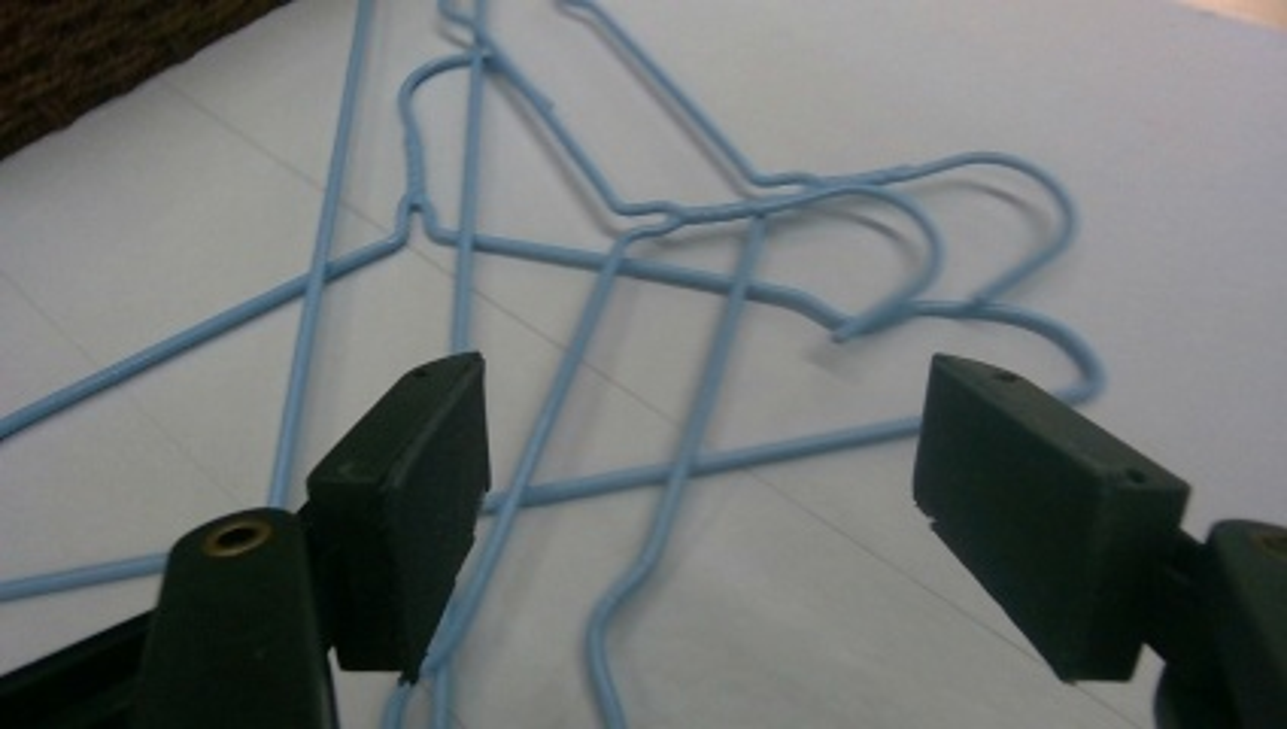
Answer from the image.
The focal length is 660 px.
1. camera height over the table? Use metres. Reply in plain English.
The camera is at 0.173 metres.
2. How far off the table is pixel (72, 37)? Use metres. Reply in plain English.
Its height is 0.026 metres.
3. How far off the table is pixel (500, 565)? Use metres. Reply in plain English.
Its height is 0.000 metres.
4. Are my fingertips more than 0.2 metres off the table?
no
